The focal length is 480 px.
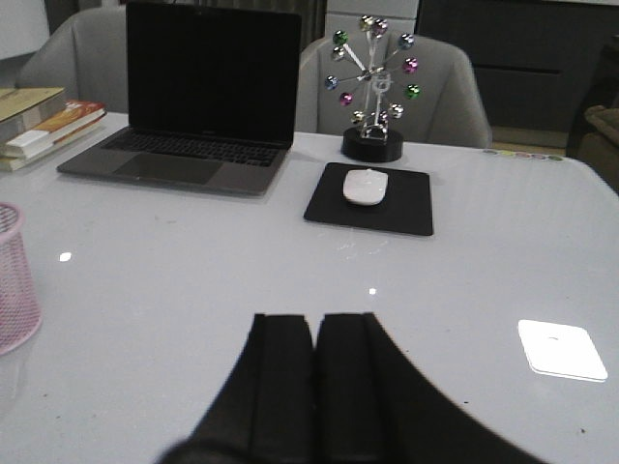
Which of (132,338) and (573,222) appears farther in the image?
(573,222)

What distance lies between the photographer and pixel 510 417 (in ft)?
1.155

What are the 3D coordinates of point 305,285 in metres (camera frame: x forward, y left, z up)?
(0.482, 0.001, -0.066)

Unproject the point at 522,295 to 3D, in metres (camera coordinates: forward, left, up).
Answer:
(0.487, -0.220, -0.076)

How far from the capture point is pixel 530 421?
13.75 inches

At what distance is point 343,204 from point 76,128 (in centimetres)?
47.6

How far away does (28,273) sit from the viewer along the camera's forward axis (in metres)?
0.394

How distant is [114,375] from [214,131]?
54.5cm

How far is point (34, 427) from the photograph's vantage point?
32.6cm

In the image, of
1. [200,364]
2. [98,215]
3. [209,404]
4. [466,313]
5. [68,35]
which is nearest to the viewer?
[209,404]

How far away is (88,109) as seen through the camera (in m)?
0.836

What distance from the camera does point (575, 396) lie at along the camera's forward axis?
372mm

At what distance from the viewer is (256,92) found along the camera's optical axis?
2.644 feet

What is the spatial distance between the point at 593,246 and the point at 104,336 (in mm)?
553

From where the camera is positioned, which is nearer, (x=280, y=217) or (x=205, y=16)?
(x=280, y=217)

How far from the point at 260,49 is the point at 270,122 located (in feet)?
0.384

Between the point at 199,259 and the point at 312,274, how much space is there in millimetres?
123

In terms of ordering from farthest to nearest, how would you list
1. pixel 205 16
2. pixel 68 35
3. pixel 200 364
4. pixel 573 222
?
pixel 68 35, pixel 205 16, pixel 573 222, pixel 200 364

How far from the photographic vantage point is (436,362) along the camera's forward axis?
1.302 ft

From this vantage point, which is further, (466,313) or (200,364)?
(466,313)

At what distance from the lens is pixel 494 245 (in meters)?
0.574

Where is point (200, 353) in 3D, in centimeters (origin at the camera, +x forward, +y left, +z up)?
(39.3, 8.7, -10.9)

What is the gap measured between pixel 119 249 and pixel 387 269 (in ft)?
0.960
